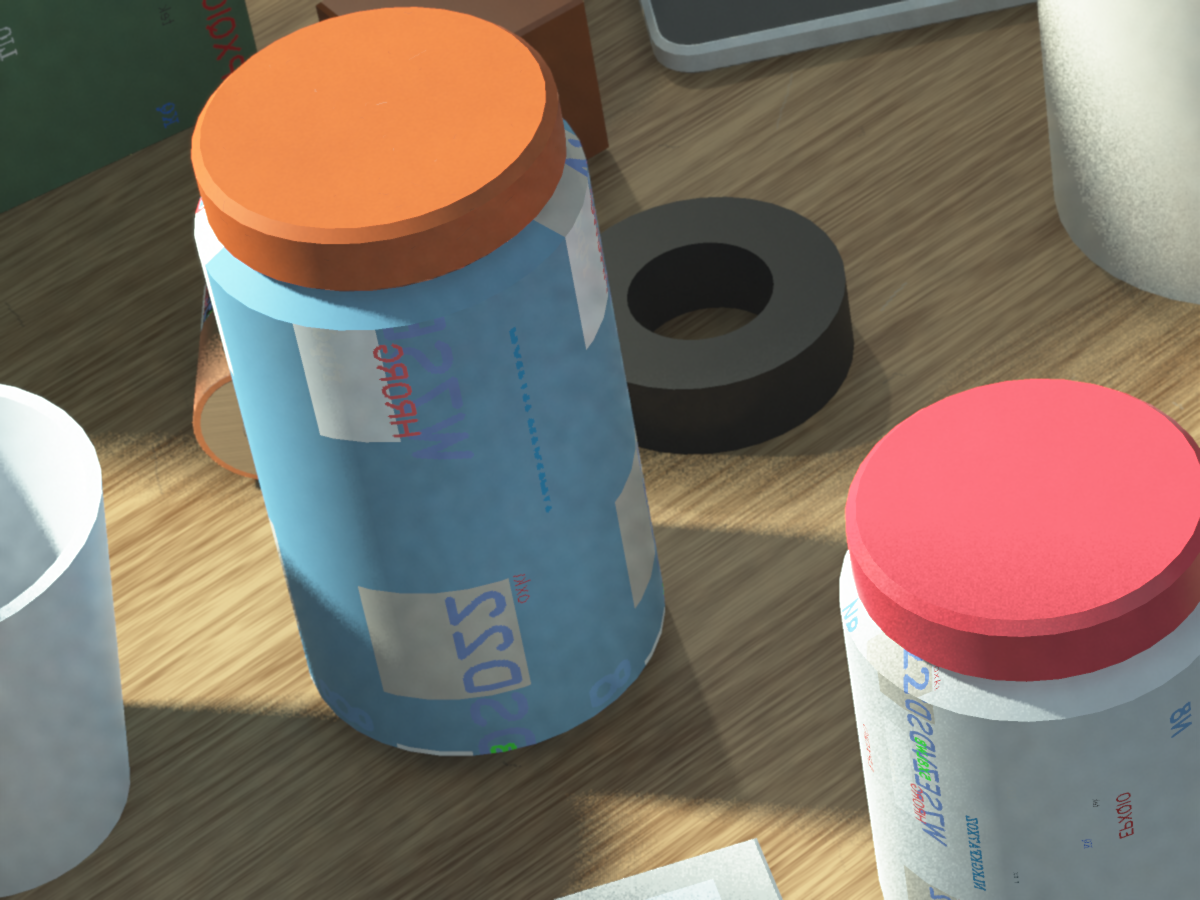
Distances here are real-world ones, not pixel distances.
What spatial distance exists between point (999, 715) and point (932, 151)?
26.8cm

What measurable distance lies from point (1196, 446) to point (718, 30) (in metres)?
0.285

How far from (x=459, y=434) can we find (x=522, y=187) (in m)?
0.050

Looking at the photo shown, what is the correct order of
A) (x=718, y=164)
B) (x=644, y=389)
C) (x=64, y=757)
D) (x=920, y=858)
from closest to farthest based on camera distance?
1. (x=920, y=858)
2. (x=64, y=757)
3. (x=644, y=389)
4. (x=718, y=164)

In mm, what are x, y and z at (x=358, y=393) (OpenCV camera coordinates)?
(-44, -10, 791)

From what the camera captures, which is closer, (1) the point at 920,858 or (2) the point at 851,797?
(1) the point at 920,858

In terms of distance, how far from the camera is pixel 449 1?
3.203 ft

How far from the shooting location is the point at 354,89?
800 mm

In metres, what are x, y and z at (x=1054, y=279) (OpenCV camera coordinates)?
(0.100, -0.037, 0.946)

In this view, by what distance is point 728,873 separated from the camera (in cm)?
79.5

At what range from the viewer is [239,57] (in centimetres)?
102.3

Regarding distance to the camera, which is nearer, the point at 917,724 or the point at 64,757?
the point at 917,724

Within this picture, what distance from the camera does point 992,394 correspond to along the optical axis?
0.773 metres

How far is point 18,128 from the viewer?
3.289 ft

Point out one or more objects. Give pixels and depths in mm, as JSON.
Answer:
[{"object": "jar", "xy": [1029, 647], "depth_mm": 732}]

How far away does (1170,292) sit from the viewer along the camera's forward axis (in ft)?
3.065

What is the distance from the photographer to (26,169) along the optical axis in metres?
1.010

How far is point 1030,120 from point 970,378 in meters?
0.088
